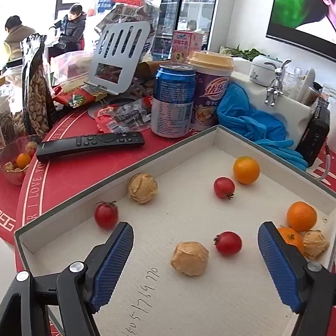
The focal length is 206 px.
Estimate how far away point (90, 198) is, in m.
0.168
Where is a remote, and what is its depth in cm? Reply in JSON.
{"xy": [90, 144], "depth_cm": 25.0}
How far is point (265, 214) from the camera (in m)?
0.220
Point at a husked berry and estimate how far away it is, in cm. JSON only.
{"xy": [189, 258], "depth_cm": 14.5}
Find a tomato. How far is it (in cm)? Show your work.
Position in the image: (228, 244)
Edges: (216, 249), (240, 237)
Span in pixels = √((240 - 216)² + (249 - 237)²) = 27 px
True span ≈ 2.3 cm
Depth = focal length · true span / span in pixels = 206 · 2.3 / 27 = 17.5 cm
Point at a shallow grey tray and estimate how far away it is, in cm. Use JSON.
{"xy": [187, 311], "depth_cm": 12.8}
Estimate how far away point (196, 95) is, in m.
0.317
